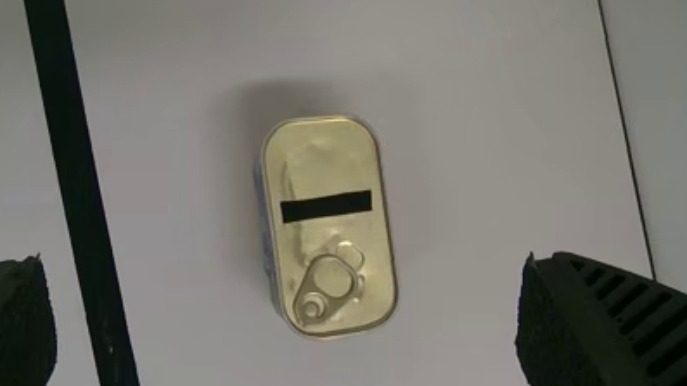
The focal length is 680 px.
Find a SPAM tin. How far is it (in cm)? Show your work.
Position in the image: (334, 154)
Endpoints: (313, 116), (339, 335)
Apparent size = sqrt((339 - 313)^2 + (335 - 116)^2) = 221 px
Real size: about 10.1 cm
Distance from the camera = focal length * real size / apparent size = 680 * 10.1 / 221 = 31.1 cm
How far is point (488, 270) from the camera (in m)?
0.382
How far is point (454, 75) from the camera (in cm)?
38.4
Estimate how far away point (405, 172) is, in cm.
37.3
